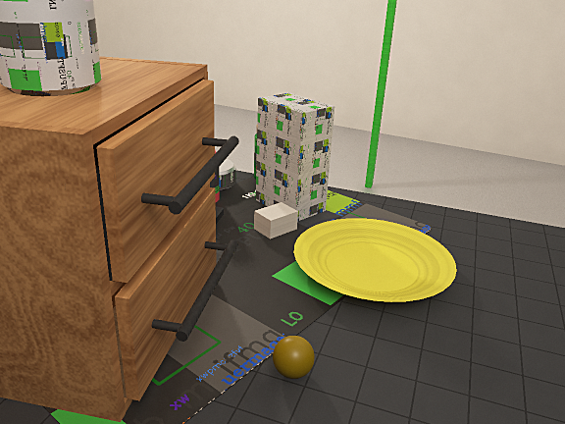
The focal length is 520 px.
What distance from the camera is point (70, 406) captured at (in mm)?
443

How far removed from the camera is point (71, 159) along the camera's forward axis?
336 millimetres

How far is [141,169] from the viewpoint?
392 millimetres

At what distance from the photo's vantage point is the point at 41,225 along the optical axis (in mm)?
364

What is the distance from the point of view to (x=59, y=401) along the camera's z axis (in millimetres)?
443

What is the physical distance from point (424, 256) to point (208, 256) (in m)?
0.289

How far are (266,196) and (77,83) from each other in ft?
1.456

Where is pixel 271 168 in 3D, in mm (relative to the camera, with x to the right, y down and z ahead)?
(-17, -67, 796)

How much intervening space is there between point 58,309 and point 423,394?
33.1cm

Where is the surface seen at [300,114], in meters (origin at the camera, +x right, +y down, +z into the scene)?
(0.025, -0.134, 0.715)

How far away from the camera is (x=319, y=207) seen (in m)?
0.811

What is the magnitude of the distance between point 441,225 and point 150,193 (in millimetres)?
532

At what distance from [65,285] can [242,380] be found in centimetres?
19.5

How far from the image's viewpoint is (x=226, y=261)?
0.546 meters

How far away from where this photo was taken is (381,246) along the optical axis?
2.372 ft

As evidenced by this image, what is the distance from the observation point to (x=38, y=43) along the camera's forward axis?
38.5 cm

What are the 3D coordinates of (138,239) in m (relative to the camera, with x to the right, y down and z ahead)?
(-0.112, 0.022, 0.403)

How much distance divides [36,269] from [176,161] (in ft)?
0.483
